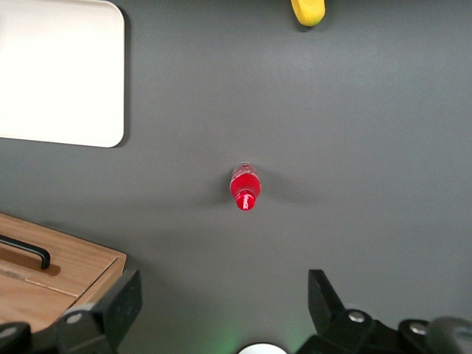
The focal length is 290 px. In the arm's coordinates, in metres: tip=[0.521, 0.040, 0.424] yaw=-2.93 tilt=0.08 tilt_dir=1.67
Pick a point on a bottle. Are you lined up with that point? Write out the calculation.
Bottle: pixel (245, 186)
Where the gripper would land: (237, 159)
Error right in the picture ≈ 0.014 m
Error up in the picture ≈ -0.019 m
Picture right, in the arm's axes = (cos(yaw), sin(yaw)) = (cos(-2.93), sin(-2.93)) = (-0.978, -0.210)
Picture up, in the arm's axes = (-sin(yaw), cos(yaw)) = (0.210, -0.978)
Move = error right × picture right + error up × picture up = 0.014 × (-0.978, -0.210) + (-0.019) × (0.210, -0.978) = (-0.018, 0.016) m
Target = tip + move = (0.521, 0.040) + (-0.018, 0.016) = (0.503, 0.056) m
Length of the move = √((-0.018)² + 0.016²) = 0.024 m
Lined up (within 0.02 m)? 0.024 ≥ 0.02, so no
